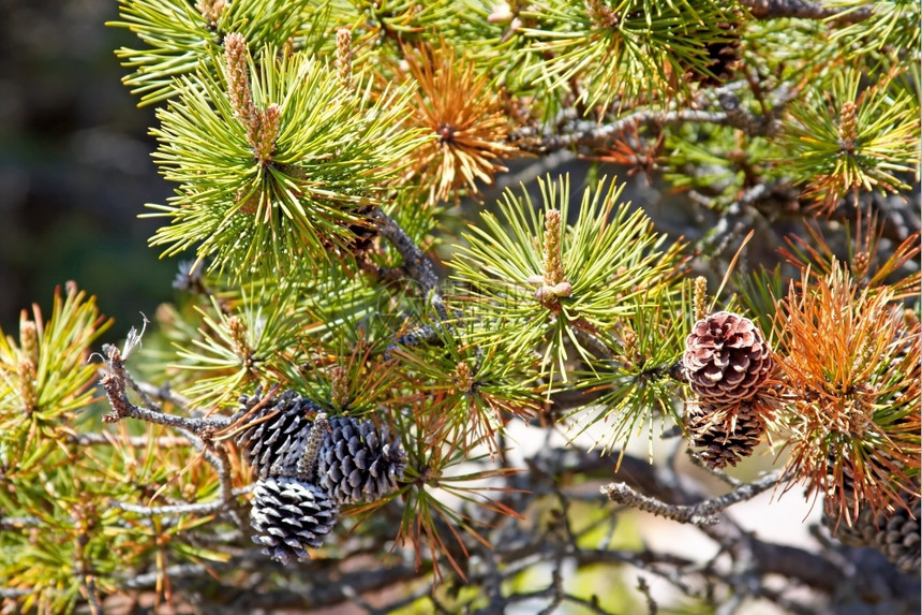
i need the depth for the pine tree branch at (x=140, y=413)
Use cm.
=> 62.4
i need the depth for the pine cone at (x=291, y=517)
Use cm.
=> 65.0
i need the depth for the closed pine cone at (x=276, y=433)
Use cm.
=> 66.3
